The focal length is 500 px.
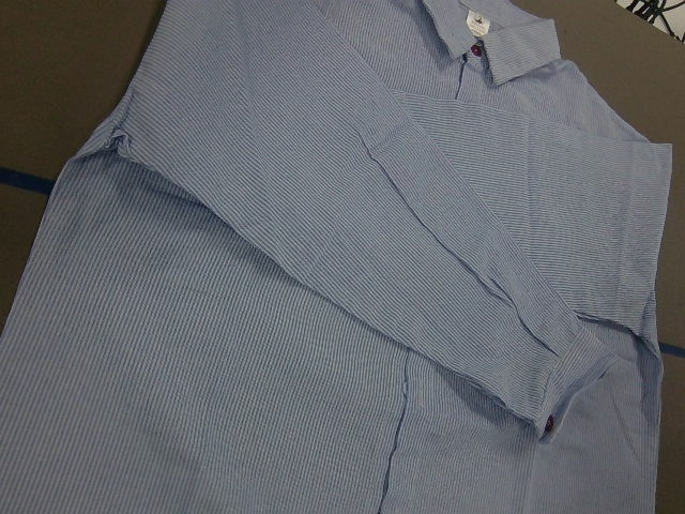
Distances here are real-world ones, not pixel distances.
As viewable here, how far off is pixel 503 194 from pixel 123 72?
330mm

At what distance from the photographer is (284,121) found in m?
0.38

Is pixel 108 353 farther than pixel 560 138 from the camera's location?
No

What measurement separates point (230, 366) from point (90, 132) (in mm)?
181

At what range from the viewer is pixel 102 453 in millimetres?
294

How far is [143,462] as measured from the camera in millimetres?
301

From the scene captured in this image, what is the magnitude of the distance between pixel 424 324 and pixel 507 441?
0.397 ft

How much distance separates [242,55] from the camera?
38.1 cm

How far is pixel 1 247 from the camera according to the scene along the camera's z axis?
0.30 metres

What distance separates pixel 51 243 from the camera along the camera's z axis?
30.4cm

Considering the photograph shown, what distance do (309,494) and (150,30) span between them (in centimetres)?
34.5

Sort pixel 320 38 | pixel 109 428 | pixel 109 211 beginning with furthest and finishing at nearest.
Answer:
1. pixel 320 38
2. pixel 109 211
3. pixel 109 428

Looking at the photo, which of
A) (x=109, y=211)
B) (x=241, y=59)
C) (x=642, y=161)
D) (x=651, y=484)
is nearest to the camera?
(x=109, y=211)

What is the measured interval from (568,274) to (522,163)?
0.12 m

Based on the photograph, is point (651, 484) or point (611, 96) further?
point (611, 96)

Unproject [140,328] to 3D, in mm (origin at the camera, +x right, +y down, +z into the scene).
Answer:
(-128, 43, 314)

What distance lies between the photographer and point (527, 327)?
0.44m

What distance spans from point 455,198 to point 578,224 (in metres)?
0.15

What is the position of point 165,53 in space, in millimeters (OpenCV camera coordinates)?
(-127, -148, 357)

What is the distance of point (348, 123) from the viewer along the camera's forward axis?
405 millimetres

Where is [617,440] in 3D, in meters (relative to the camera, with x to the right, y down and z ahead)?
(0.253, 0.167, 0.458)

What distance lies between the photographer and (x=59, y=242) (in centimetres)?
30.6

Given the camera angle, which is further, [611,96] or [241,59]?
[611,96]
